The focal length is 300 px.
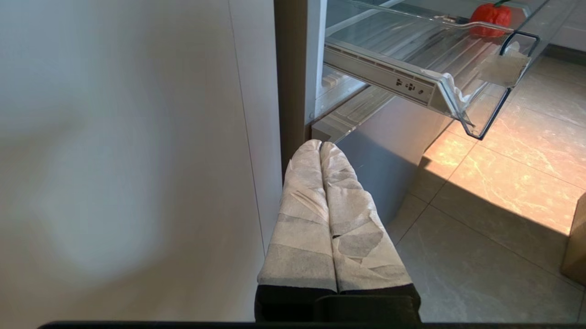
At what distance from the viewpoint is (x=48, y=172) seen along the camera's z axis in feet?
0.940

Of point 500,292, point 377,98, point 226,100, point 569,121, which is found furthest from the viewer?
point 569,121

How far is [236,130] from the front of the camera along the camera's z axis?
44.5 centimetres

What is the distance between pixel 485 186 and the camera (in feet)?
5.128

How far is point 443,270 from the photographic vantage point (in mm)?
1229

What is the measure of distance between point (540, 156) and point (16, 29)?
2.234m

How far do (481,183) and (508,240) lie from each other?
1.111 ft

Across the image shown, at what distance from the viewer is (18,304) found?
0.339 m

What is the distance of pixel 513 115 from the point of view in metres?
1.998

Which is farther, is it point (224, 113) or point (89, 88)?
point (224, 113)

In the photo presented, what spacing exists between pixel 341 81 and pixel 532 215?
4.730 ft

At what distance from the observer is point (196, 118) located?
37.9 centimetres

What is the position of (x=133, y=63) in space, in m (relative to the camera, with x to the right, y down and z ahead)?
(-0.153, -0.097, 0.290)

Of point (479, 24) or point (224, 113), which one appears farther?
point (479, 24)

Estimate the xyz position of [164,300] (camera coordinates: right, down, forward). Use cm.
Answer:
(-23.0, 24.6, 53.8)

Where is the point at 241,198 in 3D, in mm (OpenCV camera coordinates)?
(-92, 61, 544)

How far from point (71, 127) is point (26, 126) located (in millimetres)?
31

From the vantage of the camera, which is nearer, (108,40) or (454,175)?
(108,40)

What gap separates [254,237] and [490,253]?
115.5 cm

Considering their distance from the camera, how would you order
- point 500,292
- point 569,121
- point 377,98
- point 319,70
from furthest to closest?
point 569,121 → point 500,292 → point 377,98 → point 319,70

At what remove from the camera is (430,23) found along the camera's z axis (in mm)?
751

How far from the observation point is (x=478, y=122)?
420 mm

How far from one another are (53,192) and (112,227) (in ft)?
0.298
